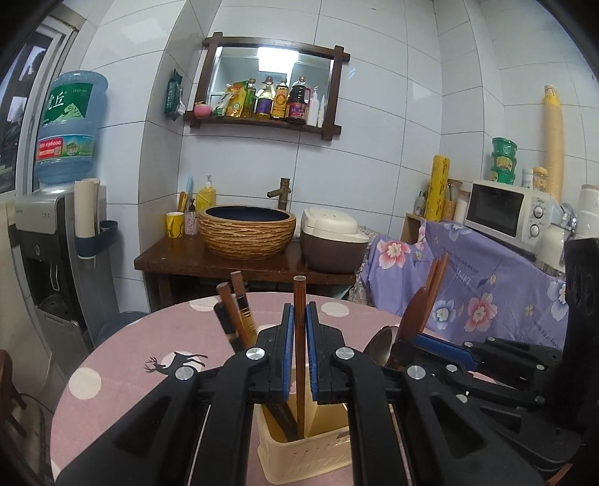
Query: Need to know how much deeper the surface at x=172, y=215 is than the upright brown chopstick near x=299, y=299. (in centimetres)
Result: Around 78cm
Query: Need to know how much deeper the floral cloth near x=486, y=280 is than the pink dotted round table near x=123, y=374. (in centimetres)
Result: Around 41cm
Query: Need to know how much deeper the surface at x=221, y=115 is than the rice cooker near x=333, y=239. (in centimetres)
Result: Around 16cm
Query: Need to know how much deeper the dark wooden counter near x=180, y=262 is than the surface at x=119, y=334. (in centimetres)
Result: Around 37cm
